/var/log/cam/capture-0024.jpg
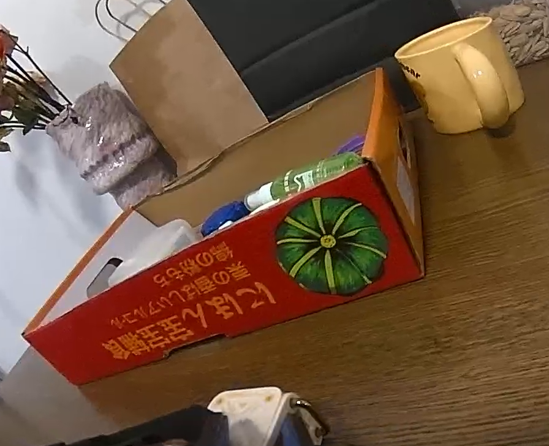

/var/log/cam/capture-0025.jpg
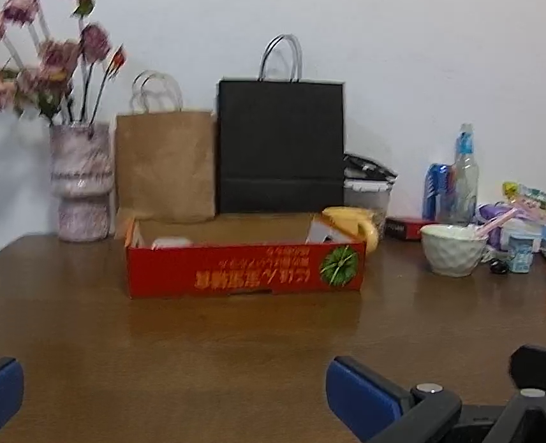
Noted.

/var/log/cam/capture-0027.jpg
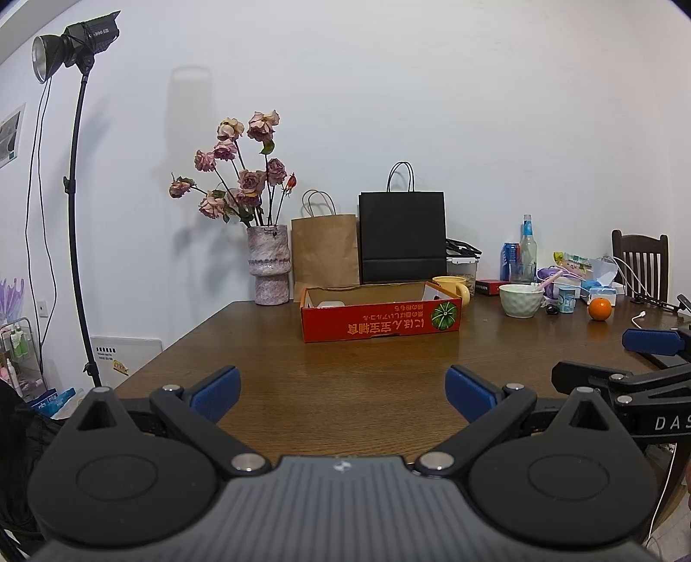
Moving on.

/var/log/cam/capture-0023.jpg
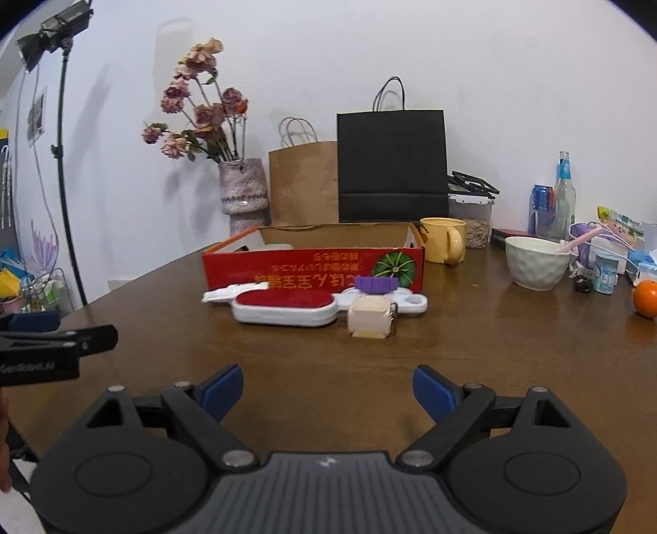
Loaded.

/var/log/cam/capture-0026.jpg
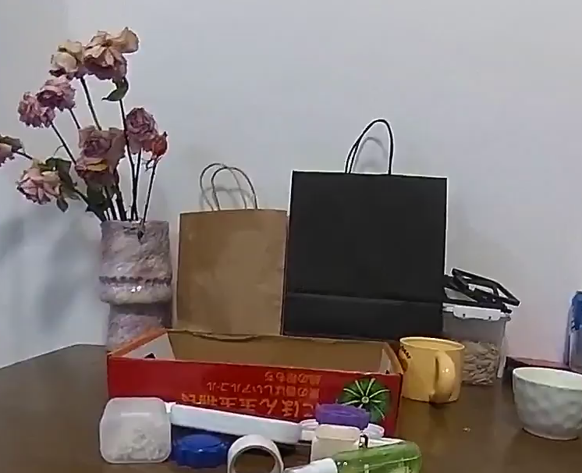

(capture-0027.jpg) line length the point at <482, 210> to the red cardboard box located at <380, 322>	65 cm.
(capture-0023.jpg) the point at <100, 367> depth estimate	28 cm.
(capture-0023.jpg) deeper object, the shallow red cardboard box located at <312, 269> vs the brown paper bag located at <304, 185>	The brown paper bag.
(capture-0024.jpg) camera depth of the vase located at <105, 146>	65 cm.
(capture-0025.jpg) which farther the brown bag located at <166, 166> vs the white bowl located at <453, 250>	The brown bag.
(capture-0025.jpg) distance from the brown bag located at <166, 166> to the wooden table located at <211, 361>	59 cm.
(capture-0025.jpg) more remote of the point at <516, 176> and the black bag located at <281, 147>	The point at <516, 176>.
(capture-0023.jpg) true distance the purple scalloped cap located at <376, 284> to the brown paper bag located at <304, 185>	48 cm.
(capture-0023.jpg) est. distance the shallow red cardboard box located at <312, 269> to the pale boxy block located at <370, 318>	14 cm.
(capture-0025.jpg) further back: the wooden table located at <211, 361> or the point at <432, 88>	The point at <432, 88>.
